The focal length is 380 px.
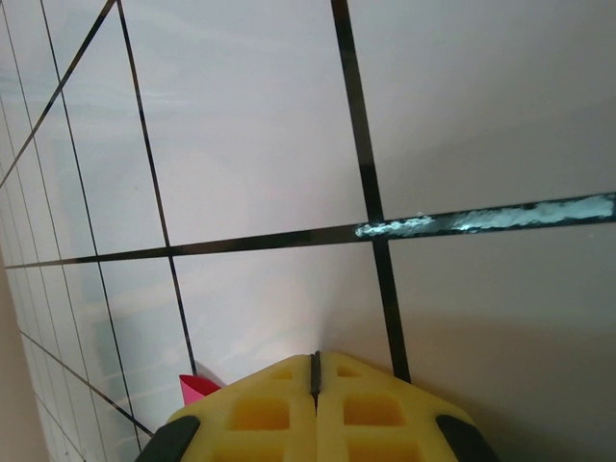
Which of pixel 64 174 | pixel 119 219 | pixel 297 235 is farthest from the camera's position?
pixel 64 174

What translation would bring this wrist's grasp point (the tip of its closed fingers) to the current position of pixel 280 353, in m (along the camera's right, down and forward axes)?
(-0.010, -0.001, 0.015)

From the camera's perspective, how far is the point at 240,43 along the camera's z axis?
9.7 cm

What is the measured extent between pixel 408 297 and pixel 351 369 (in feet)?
0.066

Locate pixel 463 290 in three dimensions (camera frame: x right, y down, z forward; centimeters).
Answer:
(2.7, 1.0, 6.6)

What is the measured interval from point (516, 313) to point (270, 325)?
0.067 m

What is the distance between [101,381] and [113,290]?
0.336 feet

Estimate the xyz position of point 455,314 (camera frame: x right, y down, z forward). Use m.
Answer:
(0.027, 0.014, 0.068)

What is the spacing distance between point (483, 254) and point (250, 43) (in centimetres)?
7.4

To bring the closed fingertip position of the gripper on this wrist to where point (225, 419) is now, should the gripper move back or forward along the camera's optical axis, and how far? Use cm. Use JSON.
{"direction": "back", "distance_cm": 3.0}

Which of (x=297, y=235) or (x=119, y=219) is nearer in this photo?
(x=297, y=235)

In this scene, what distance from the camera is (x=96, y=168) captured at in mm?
193

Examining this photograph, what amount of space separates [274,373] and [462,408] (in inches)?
1.45

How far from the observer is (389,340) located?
0.080 metres

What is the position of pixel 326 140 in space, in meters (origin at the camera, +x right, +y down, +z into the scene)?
(0.004, -0.021, 0.082)

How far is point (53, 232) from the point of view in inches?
11.56

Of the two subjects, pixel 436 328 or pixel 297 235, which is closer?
pixel 436 328

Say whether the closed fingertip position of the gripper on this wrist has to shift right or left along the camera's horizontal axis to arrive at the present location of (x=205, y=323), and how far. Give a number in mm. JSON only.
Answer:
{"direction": "left", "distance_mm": 39}

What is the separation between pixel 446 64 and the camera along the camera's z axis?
62 millimetres

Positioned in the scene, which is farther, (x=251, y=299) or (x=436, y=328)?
(x=251, y=299)

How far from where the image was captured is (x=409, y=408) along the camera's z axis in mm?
65

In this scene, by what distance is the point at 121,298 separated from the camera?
0.661 ft

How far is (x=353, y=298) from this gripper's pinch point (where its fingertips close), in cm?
2.3

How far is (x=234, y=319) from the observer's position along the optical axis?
0.401 ft

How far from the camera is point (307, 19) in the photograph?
8.0 cm

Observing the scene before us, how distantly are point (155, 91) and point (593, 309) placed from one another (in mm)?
138

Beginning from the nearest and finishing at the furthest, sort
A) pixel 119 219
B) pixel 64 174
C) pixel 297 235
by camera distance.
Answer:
pixel 297 235
pixel 119 219
pixel 64 174
